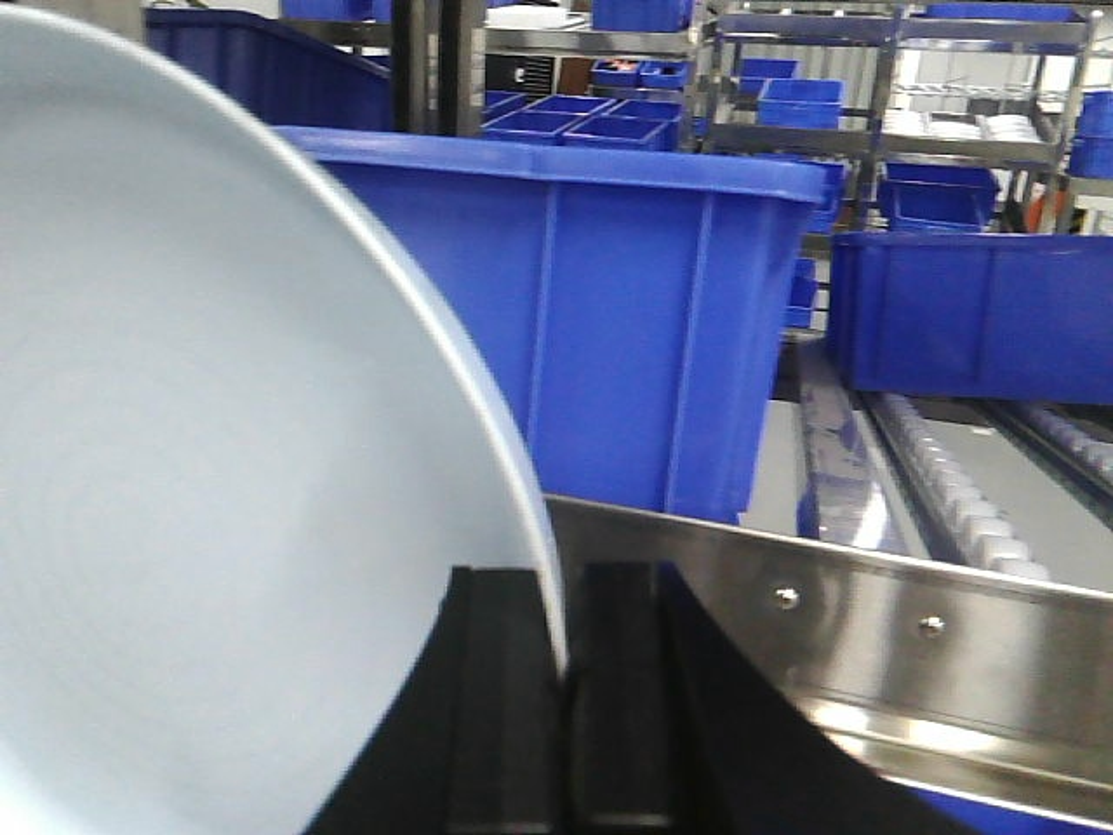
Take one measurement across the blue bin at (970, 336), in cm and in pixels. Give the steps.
Actual size ~ 17.0 cm
Edge pixels: (970, 396), (971, 236)
Apparent size = sqrt((971 - 970)**2 + (396 - 236)**2) = 160 px
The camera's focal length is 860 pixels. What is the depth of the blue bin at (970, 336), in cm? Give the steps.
Depth = focal length * actual size / apparent size = 860 * 17.0 / 160 = 91.4 cm
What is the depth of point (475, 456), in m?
0.123
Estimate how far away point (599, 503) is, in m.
0.375
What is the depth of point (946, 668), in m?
0.343
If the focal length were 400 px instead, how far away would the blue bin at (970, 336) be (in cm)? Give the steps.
Depth = focal length * actual size / apparent size = 400 * 17.0 / 160 = 42.5 cm
